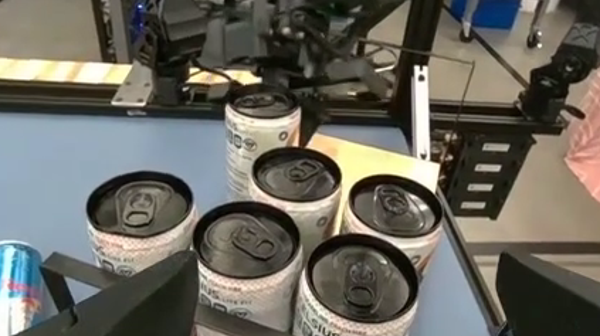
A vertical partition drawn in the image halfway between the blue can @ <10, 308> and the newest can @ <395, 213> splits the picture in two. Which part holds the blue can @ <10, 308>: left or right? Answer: Left
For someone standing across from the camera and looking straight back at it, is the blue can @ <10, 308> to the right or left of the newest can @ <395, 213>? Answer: Right
